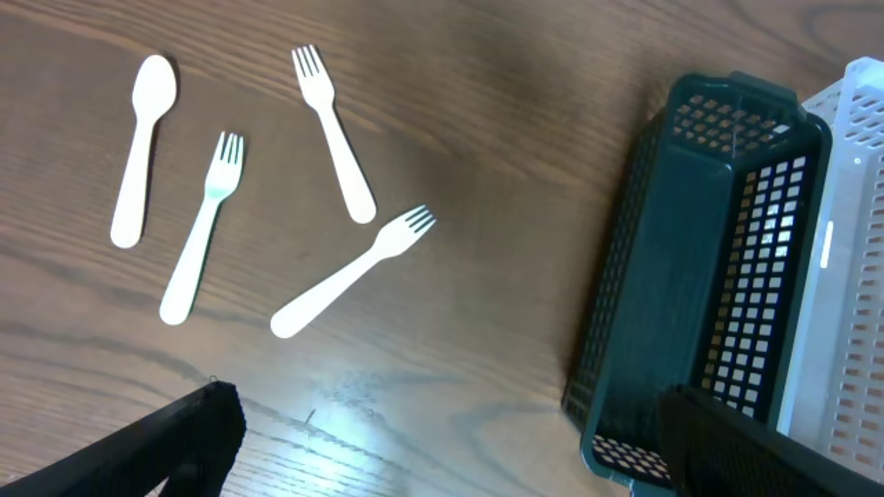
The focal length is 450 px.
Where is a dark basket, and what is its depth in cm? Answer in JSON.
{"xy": [692, 322], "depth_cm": 39.4}
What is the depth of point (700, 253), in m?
0.402
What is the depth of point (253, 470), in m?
0.352
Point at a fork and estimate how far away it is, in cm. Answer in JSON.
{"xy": [409, 227], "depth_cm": 37.9}
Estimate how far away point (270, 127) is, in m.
0.383
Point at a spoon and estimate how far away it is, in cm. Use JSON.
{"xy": [155, 90], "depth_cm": 37.4}
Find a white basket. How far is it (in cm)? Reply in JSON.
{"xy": [833, 395], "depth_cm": 39.4}
